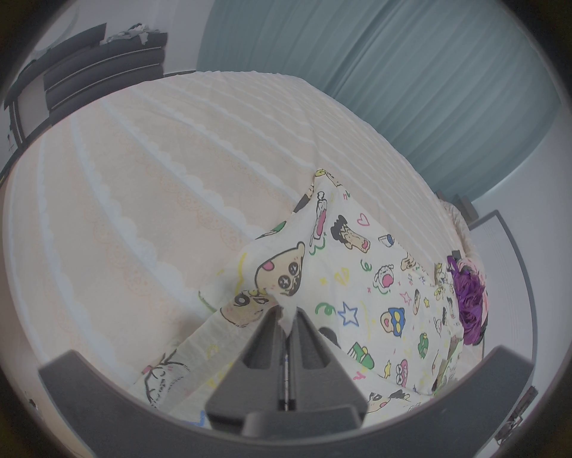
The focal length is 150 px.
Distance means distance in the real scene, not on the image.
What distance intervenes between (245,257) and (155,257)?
0.236 ft

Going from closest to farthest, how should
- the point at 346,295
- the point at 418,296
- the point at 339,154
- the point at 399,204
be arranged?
the point at 346,295, the point at 418,296, the point at 339,154, the point at 399,204

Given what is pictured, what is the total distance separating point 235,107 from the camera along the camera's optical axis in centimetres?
25.2

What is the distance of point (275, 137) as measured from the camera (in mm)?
245

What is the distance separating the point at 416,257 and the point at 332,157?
28.3 centimetres

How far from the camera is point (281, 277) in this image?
0.12 m

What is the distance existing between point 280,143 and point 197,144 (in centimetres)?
13.3

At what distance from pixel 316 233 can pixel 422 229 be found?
1.420 ft

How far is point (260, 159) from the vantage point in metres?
0.20

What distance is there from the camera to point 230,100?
0.853 ft

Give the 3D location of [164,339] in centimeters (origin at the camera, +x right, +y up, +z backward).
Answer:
(-8.2, -7.4, -7.3)

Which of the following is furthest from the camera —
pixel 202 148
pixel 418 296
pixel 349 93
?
pixel 349 93

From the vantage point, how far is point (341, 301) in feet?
0.46

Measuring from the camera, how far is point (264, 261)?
12.0 cm

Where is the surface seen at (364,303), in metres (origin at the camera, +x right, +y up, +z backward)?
(0.089, -0.084, -0.151)

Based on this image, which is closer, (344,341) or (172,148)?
(344,341)

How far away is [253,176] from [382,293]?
221mm

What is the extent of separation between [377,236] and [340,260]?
97 mm

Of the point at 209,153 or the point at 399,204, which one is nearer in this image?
the point at 209,153

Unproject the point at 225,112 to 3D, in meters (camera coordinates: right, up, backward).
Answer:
(-0.109, 0.211, -0.229)

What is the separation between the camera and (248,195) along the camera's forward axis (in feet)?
0.53

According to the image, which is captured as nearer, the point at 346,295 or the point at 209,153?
the point at 346,295

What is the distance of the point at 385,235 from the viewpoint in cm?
22.2
